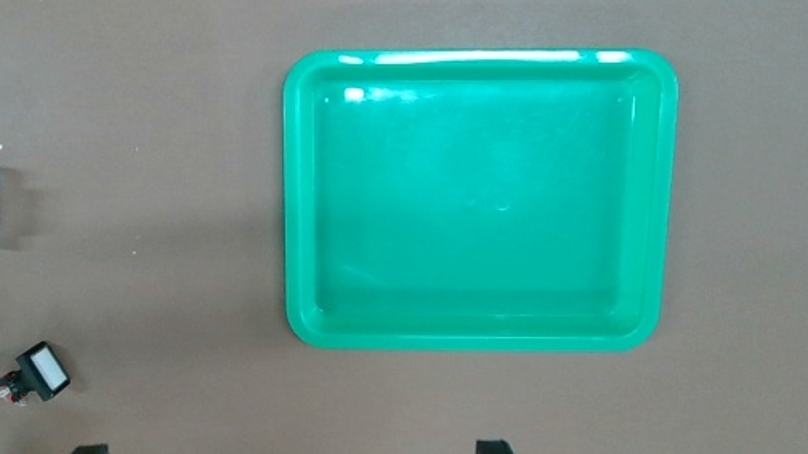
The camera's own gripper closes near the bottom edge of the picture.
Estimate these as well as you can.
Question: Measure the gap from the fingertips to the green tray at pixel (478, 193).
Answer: 43.4 cm

